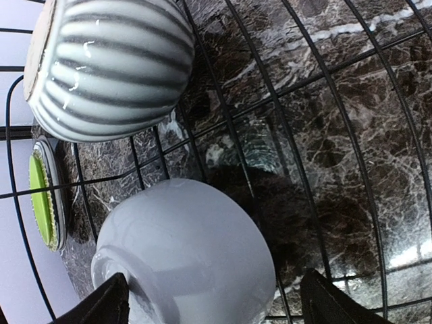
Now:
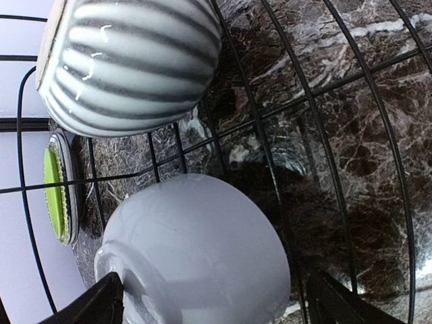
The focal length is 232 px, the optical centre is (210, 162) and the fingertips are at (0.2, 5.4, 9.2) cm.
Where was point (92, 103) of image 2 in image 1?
[79, 111]
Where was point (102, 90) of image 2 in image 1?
[88, 100]
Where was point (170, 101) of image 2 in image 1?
[149, 107]
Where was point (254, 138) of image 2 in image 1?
[227, 137]
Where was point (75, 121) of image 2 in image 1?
[63, 128]
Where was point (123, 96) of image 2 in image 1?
[106, 105]
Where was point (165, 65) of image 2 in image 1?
[144, 76]
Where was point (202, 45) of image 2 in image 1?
[176, 55]
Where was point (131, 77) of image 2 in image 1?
[113, 88]
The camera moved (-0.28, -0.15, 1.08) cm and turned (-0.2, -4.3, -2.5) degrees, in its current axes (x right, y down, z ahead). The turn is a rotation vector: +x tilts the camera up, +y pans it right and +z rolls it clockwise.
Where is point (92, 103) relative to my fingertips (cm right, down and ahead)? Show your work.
Same point in image 1: (79, 111)
Lens distortion: too large to triangulate
Depth by eye ≈ 7.7 cm
Right of the camera ≈ -4.4 cm
Down from the camera ≈ -2.2 cm
From the fingertips = (right, down, depth) − fingertips = (-4.4, -2.2, 7.7) − (0.2, 5.4, 9.2) = (-4.6, -7.6, -1.5) cm
Would closing now pinch that exact spot? no
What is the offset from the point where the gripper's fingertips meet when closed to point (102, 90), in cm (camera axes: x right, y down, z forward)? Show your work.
Same point in image 1: (88, 100)
Lens distortion: too large to triangulate
Depth by eye ≈ 7.5 cm
Right of the camera ≈ -3.9 cm
Down from the camera ≈ -2.6 cm
From the fingertips = (right, down, depth) − fingertips = (-3.9, -2.6, 7.5) − (0.2, 5.4, 9.2) = (-4.1, -8.0, -1.7) cm
Would closing now pinch that exact spot? no
